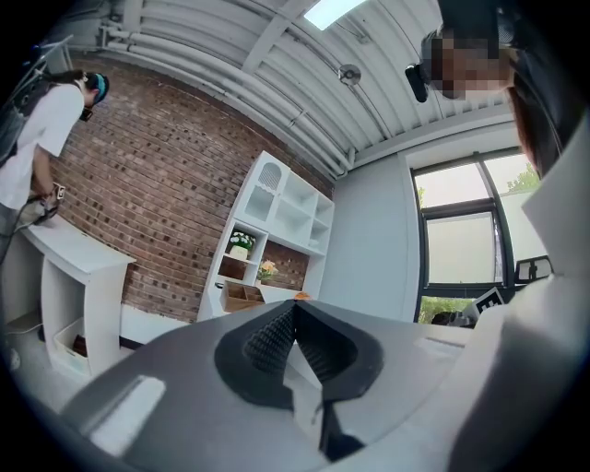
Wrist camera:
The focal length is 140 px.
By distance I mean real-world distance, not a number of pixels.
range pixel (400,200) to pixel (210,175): 195.2 cm
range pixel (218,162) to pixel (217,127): 43.0 cm
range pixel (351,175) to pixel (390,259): 143.7 cm
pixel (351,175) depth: 202.8 cm
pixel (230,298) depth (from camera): 55.6 cm
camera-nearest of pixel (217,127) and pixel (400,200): Pixel (217,127)
